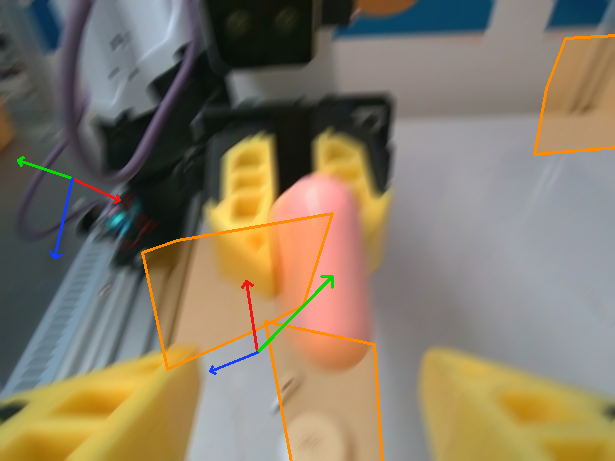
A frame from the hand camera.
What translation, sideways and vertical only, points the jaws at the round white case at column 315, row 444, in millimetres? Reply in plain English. 5 mm right and 188 mm down to line up with the round white case at column 315, row 444.
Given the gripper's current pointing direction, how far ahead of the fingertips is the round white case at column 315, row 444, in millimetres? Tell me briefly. 105 mm in the pointing direction.
